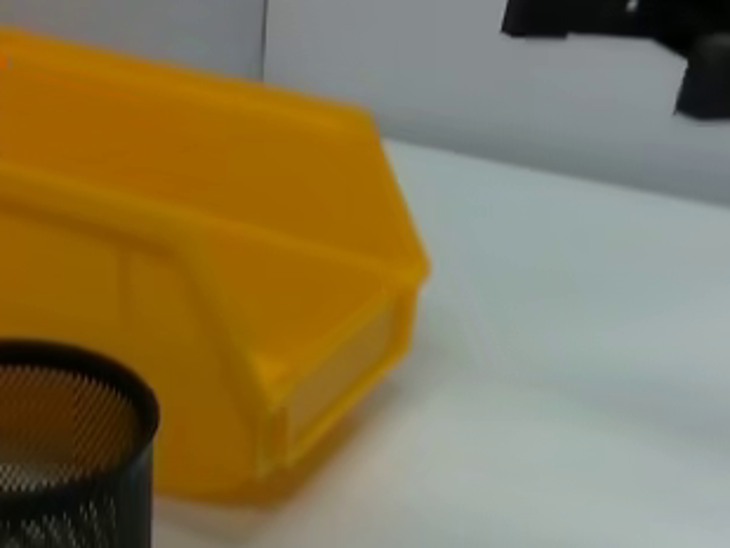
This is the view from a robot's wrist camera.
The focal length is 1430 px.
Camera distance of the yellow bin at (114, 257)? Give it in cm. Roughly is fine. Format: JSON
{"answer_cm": 47}
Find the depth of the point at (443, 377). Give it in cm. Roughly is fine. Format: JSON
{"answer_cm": 62}
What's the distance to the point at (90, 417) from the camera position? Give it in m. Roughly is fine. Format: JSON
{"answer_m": 0.40}
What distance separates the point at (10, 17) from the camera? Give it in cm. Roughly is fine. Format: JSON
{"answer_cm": 66}
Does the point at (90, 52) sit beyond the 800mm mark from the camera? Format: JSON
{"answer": false}
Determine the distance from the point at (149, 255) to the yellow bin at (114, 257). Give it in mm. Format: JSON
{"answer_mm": 15}
